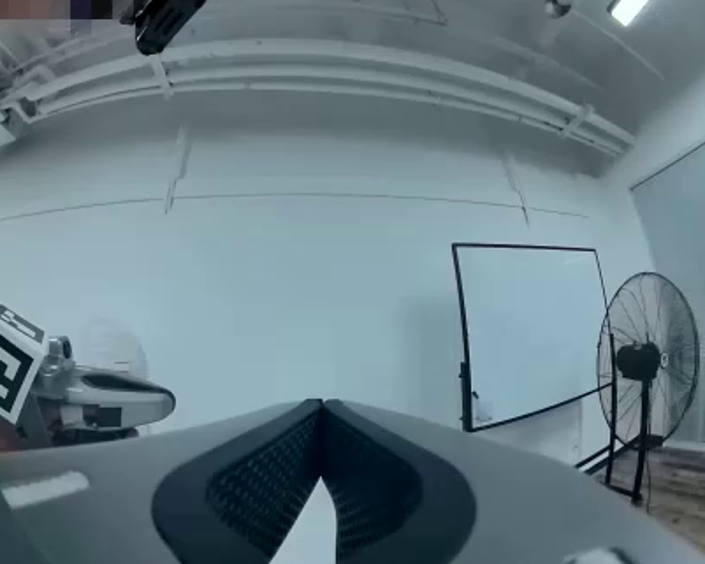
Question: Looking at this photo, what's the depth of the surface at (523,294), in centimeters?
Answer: 126.8 centimeters

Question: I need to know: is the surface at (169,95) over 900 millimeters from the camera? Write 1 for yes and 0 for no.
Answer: 1

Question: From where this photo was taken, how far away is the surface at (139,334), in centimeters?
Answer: 119.9 centimeters

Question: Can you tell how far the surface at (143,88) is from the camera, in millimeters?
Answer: 1138 millimeters

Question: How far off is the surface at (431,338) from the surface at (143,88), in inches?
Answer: 92.2 inches

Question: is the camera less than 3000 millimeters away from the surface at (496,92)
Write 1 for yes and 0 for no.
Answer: 1

